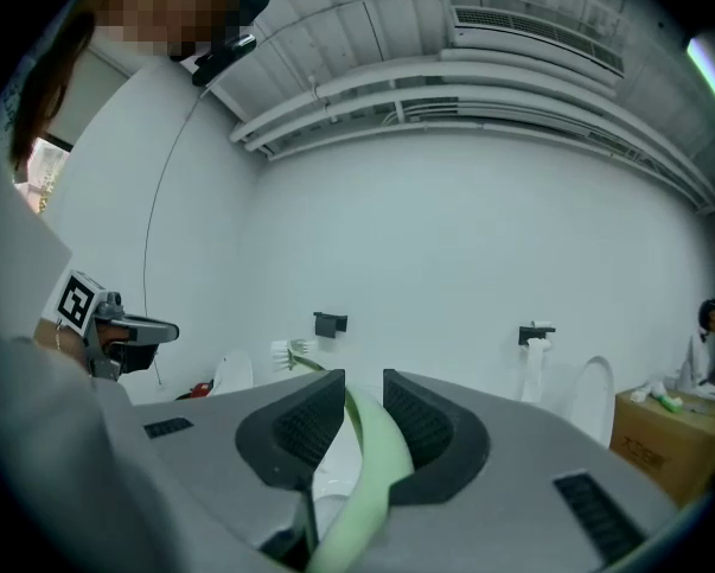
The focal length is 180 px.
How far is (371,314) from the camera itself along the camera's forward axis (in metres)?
1.00

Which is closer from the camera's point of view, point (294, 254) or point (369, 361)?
point (369, 361)

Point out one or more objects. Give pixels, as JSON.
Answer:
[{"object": "white-bristled toilet brush", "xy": [374, 454]}]

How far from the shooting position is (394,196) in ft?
3.48

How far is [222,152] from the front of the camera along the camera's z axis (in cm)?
115.1

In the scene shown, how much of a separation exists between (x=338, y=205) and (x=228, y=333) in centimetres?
142.6

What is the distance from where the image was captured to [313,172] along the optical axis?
1.32m

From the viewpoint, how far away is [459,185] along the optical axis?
930mm

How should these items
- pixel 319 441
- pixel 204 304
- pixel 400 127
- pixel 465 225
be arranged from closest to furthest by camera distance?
pixel 319 441 → pixel 465 225 → pixel 400 127 → pixel 204 304

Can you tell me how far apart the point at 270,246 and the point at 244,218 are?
0.53 meters

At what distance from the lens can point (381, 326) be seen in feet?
3.18

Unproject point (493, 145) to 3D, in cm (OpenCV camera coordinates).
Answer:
(96.3, -100.8, 87.5)

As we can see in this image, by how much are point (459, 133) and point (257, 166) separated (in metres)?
1.90

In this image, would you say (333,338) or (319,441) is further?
(333,338)

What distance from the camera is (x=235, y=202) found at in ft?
4.54

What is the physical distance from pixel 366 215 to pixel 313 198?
48.1 centimetres

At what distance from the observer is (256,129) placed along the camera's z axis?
1234mm

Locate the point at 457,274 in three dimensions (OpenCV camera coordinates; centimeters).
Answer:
(53.0, -6.2, 87.5)
